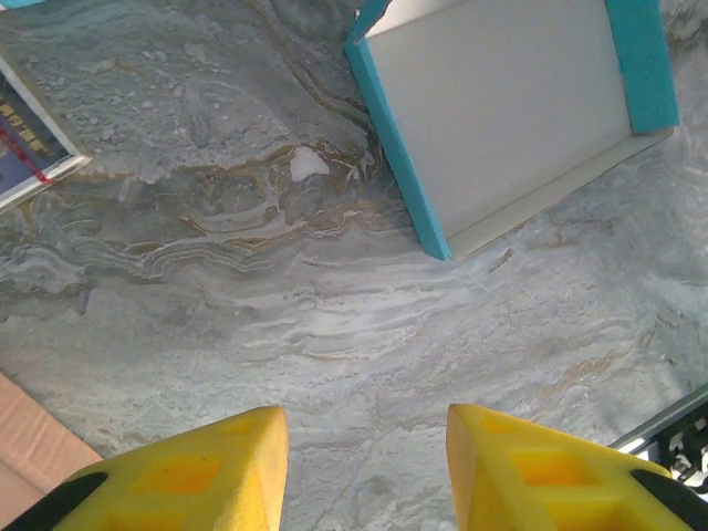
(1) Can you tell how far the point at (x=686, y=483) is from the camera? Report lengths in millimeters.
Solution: 406 mm
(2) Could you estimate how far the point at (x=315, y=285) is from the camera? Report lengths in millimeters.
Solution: 251 mm
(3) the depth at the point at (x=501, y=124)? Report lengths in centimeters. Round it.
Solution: 28 cm
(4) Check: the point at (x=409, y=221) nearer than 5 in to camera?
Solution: no
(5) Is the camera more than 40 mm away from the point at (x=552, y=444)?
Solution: yes
